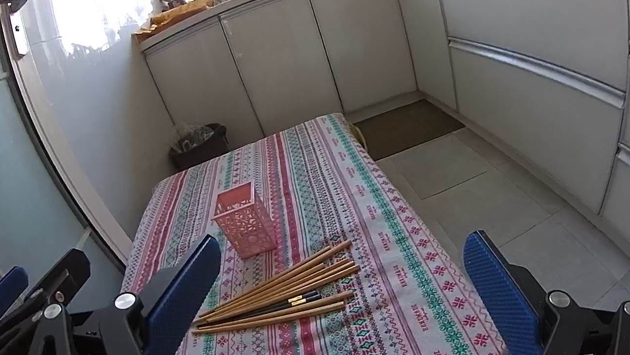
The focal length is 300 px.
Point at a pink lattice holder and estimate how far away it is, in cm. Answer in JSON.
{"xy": [243, 219], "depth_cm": 45.9}
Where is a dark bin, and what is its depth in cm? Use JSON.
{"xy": [215, 145], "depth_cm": 119.6}
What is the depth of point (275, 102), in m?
1.412
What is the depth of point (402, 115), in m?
1.521
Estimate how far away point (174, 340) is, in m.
0.067
